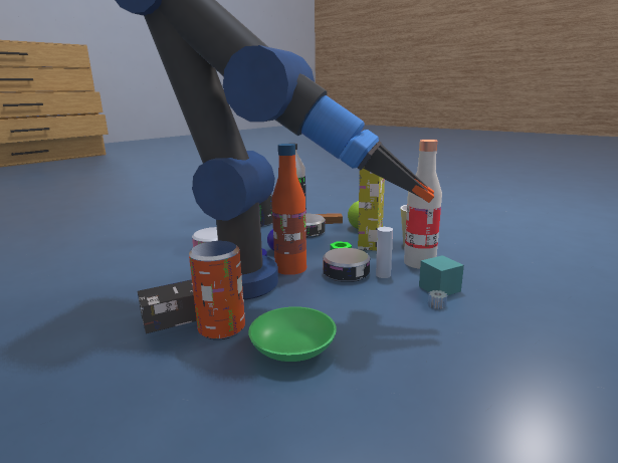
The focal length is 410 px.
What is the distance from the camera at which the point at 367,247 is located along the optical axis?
0.859 m

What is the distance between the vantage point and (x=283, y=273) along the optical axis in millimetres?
754

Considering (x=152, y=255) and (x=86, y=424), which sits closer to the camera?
(x=86, y=424)

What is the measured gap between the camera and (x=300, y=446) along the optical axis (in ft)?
1.276

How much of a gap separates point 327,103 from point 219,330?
0.333m

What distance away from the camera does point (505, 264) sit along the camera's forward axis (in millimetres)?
778

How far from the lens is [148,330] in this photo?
22.62 inches

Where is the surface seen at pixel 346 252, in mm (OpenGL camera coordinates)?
(68, -39, -756)

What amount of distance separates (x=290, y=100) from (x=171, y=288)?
321mm

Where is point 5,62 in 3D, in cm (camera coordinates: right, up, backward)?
(-140.4, 78.1, -189.5)

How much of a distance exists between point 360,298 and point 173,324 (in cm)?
28.7

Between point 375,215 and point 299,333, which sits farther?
point 375,215

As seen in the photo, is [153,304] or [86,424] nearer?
[86,424]

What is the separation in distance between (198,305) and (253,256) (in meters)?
0.150

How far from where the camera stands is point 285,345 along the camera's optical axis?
53.5 cm

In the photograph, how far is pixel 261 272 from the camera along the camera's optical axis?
679 millimetres

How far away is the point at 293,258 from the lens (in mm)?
743
